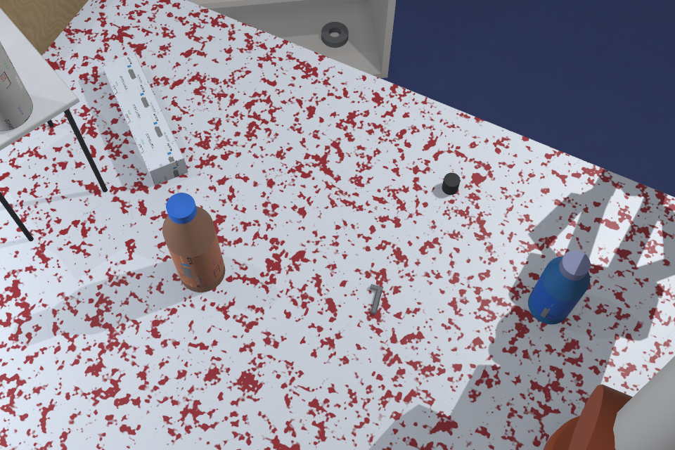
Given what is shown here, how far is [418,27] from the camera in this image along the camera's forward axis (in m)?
2.200

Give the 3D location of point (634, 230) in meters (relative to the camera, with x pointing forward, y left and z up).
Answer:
(1.024, -0.372, -0.007)

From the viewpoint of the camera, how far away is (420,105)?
1.107 m

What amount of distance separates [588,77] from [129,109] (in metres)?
1.436

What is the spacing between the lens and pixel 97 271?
0.989 m

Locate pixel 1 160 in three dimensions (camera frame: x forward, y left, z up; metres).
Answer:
(1.059, 0.436, 0.083)

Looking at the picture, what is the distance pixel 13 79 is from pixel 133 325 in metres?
0.315

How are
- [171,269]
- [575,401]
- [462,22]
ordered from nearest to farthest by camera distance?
1. [575,401]
2. [171,269]
3. [462,22]

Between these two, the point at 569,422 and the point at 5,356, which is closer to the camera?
the point at 569,422

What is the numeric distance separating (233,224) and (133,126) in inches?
7.14

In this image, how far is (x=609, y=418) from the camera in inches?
29.09

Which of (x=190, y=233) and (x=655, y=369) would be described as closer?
(x=190, y=233)

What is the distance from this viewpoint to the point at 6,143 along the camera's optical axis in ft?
2.740

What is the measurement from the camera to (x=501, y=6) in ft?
7.339

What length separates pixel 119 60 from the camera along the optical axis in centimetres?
109.0

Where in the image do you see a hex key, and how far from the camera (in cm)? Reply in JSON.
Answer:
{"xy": [376, 297], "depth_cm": 97.1}

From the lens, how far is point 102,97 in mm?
1107

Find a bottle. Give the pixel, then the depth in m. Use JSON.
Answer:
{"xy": [560, 287], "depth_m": 0.887}

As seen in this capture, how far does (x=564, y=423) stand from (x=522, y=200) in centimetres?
29.4
